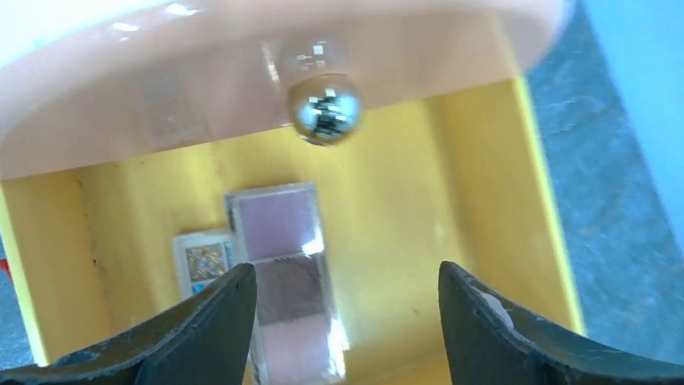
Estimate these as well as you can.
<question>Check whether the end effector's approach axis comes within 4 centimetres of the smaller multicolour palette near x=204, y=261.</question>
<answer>no</answer>
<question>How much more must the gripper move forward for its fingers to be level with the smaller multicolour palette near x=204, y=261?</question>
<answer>approximately 4.3 centimetres</answer>
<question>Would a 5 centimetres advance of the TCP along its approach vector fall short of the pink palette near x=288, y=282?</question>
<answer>no</answer>
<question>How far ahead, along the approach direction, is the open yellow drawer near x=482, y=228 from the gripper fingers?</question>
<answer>approximately 7.4 centimetres</answer>
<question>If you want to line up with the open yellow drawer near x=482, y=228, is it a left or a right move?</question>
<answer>right</answer>
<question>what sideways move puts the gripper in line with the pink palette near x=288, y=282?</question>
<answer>left by 2.9 centimetres</answer>
